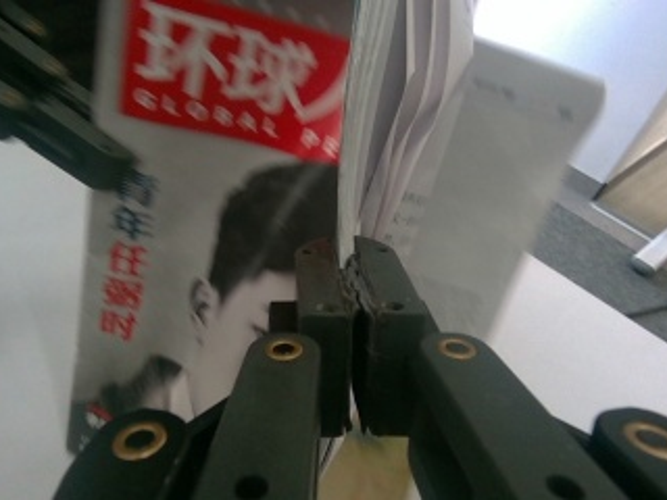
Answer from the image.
How far back from the lens is the spot at pixel (403, 342)? Answer in cm. Return JSON. Answer: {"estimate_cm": 7.8}
depth of the spot at pixel (634, 334)
Answer in cm. Return JSON. Answer: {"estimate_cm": 40.0}
I want to know how far the spot at pixel (636, 180) is from the camera. Answer in cm. Return JSON. Answer: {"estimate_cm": 187.1}
distance camera the spot at pixel (451, 353)
Answer in cm. Return JSON. Answer: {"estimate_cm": 7.2}
The spot at pixel (665, 161) is how far from the spot at pixel (651, 94)? Answer in cm. Return JSON. Answer: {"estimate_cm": 63.6}
Report the depth value at the spot at pixel (397, 417). Answer in cm. Return JSON. Answer: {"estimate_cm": 8.1}
Tell me how far into the scene the spot at pixel (665, 161) sits, measured from the camera. Answer in cm. Return JSON. Answer: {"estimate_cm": 200.0}
